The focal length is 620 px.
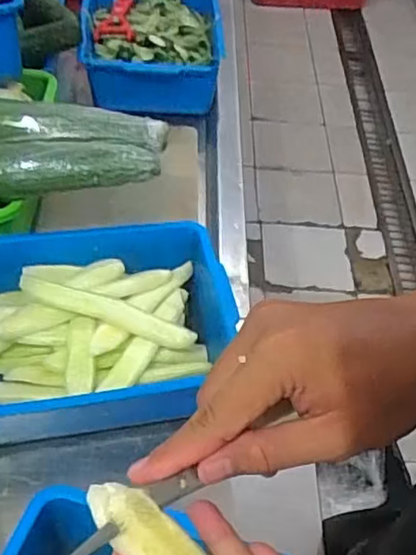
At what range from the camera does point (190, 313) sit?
0.774m

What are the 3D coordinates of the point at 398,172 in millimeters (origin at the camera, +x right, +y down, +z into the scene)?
(755, -408, 2503)

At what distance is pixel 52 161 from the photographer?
2.326ft

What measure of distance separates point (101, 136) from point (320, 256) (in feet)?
4.813

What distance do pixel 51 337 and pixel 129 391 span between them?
0.152 m

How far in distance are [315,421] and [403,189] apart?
7.566 ft

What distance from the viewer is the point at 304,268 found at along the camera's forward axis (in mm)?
2062

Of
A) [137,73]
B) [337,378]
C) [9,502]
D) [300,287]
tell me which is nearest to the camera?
[337,378]

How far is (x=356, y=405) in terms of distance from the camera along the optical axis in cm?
28.4

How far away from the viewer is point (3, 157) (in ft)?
2.361

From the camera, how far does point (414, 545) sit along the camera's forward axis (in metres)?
0.289

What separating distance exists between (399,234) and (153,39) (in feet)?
4.533

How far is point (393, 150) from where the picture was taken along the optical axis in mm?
2595

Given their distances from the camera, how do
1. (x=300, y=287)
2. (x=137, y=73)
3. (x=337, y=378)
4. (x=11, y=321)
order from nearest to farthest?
(x=337, y=378)
(x=11, y=321)
(x=137, y=73)
(x=300, y=287)

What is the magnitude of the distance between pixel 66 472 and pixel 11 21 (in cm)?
51.6

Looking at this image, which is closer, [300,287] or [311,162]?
[300,287]

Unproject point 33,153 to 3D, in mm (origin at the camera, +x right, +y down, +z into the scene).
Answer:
(-193, -135, 720)

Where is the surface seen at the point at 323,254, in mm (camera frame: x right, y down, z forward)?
(395, -72, 2122)

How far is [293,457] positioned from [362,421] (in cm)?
3.7

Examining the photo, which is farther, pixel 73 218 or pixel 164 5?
pixel 164 5

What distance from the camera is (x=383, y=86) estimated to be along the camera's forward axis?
2.782 metres

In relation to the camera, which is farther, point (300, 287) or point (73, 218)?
point (300, 287)

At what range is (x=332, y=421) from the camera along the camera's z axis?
0.943 ft
